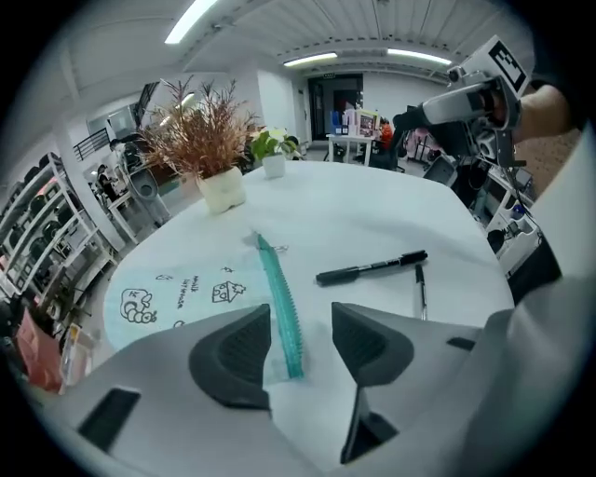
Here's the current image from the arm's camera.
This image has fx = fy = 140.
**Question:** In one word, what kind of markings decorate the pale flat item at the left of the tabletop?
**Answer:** Doodles

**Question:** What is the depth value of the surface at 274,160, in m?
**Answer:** Estimated at 0.376 m.

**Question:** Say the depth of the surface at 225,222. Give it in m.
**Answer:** I'd say 0.256 m.

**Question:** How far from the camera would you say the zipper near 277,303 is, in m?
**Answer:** 0.117 m.

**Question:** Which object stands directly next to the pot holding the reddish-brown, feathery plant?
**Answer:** A smaller pot with a green leafy plant

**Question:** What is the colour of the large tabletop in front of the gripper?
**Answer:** White

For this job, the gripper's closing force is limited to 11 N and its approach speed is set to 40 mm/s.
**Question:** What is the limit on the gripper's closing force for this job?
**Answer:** 11 N

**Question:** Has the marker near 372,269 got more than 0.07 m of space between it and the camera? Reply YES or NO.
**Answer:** YES

